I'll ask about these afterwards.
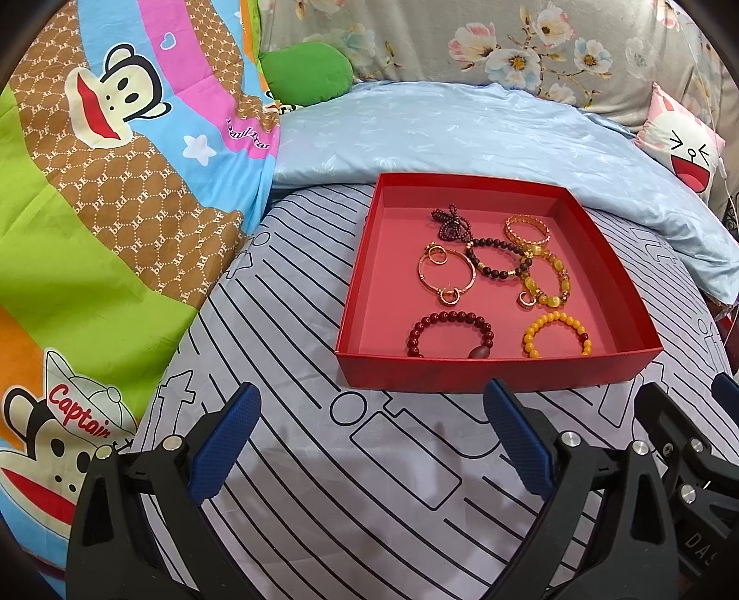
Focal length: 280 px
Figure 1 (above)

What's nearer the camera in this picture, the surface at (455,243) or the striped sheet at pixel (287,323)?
The striped sheet at pixel (287,323).
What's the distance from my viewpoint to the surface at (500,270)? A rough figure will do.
0.25m.
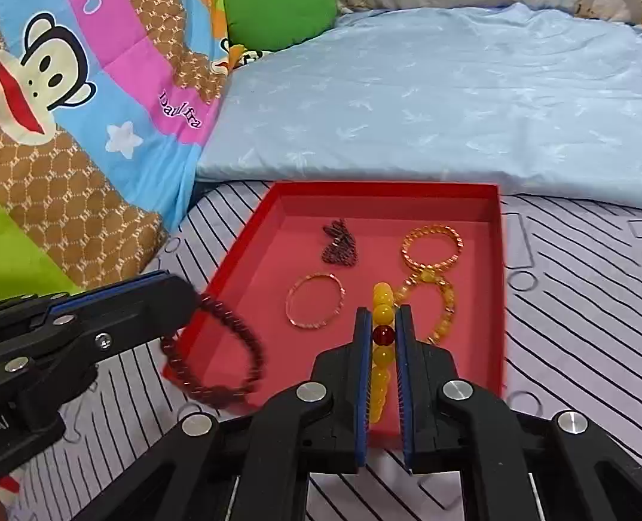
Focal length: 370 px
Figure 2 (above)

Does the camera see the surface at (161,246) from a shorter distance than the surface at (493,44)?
Yes.
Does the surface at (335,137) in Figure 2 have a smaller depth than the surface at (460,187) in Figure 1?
No.
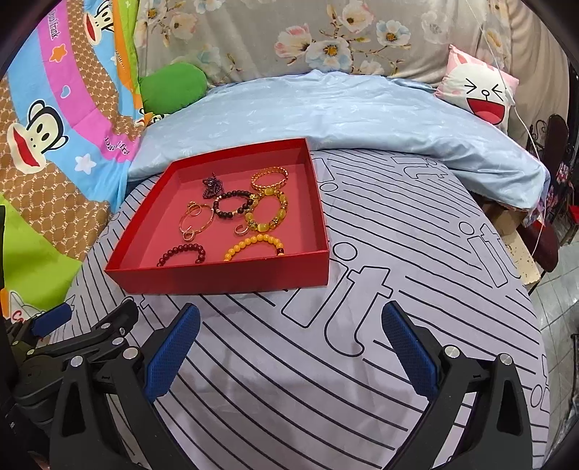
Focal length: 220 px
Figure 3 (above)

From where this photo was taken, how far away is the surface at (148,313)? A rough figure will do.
0.20m.
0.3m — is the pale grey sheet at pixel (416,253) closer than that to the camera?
Yes.
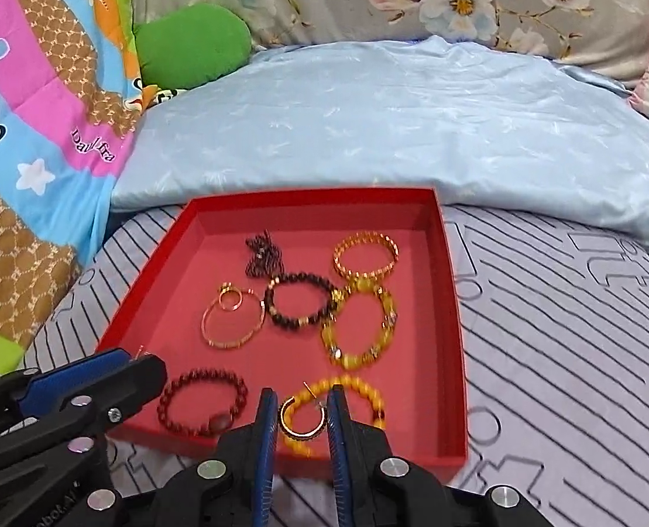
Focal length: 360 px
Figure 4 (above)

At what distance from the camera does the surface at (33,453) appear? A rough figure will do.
0.06m.
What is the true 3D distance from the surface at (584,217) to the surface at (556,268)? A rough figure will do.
0.10m.
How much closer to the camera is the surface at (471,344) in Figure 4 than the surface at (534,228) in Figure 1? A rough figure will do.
0.05m.
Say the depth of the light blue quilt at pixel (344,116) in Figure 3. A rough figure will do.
0.43m.
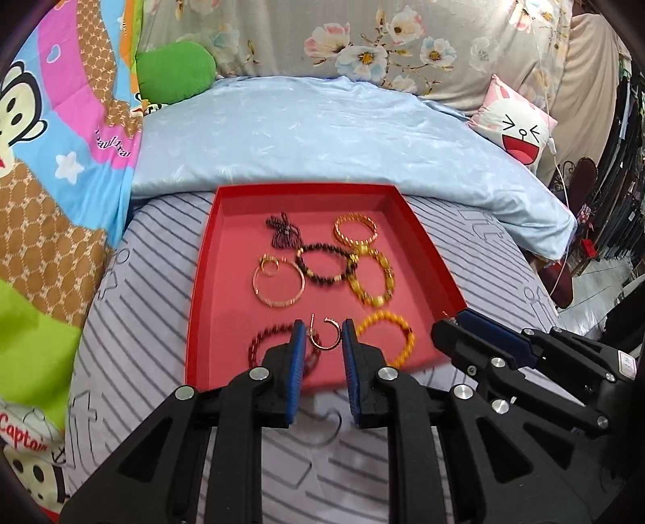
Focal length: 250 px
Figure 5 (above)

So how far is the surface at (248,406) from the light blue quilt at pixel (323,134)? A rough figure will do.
0.49m.
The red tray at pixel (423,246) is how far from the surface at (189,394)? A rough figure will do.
0.26m.
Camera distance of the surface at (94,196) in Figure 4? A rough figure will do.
0.43m.
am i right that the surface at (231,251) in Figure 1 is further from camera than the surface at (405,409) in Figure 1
Yes.
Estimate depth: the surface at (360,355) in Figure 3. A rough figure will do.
0.16m.
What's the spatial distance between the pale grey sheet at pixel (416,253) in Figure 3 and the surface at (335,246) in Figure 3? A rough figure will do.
0.09m.
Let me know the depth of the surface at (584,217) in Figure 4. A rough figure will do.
0.32m.
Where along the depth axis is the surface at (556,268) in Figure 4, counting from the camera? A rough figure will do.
0.28m.
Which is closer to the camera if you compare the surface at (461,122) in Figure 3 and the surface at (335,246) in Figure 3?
The surface at (335,246) in Figure 3.
